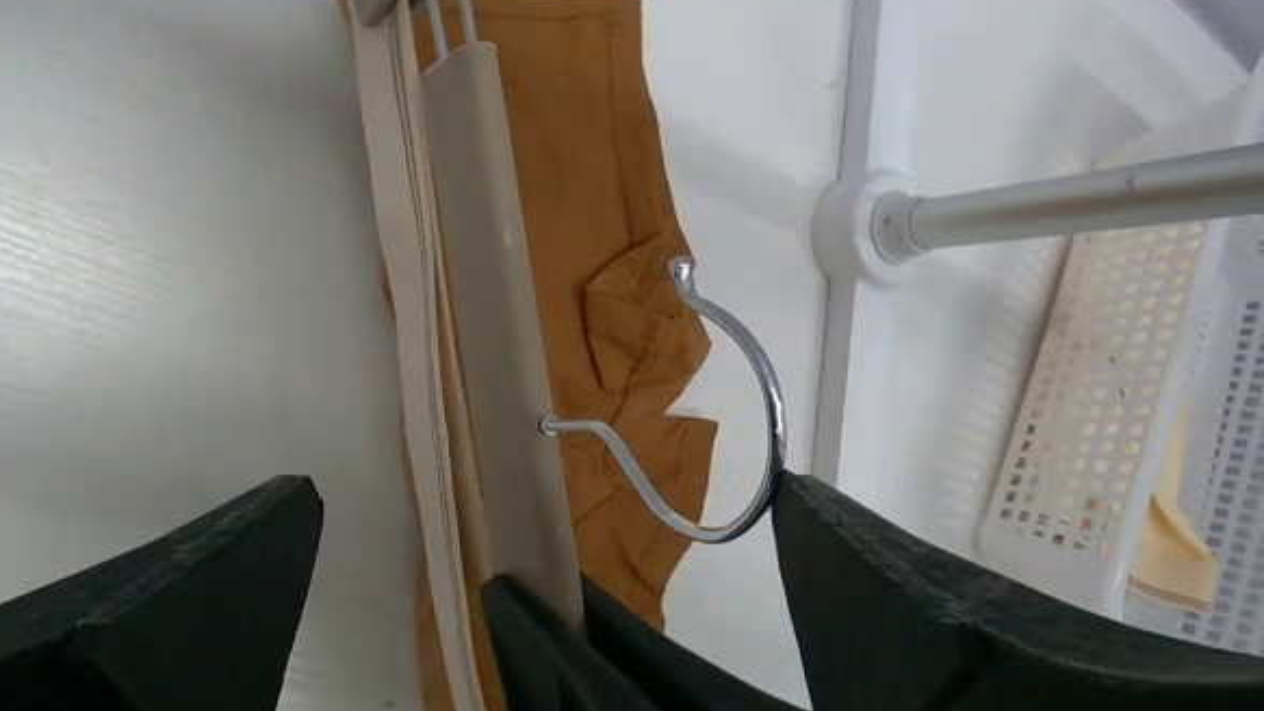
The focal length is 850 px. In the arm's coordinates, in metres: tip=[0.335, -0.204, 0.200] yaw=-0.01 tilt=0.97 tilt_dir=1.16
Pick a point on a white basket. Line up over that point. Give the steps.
White basket: at (1145, 339)
Spot straight below the gripper: (308, 433)
Offset right in the image ≈ 0.412 m
Offset up in the image ≈ 0.037 m
Image right, in the arm's axes = (cos(yaw), sin(yaw)) = (cos(-0.01), sin(-0.01)) = (1.000, -0.010)
Image up, in the arm's axes = (-sin(yaw), cos(yaw)) = (0.010, 1.000)
Move = offset right × image right + offset up × image up = 0.412 × (1.000, -0.010) + 0.037 × (0.010, 1.000) = (0.412, 0.033) m
New position = tip + move = (0.335, -0.204) + (0.412, 0.033) = (0.747, -0.171) m
Length of the move = √(0.412² + 0.033²) = 0.413 m
Lined up to begin with (within 0.02 m)? 0.413 ≥ 0.02, so no
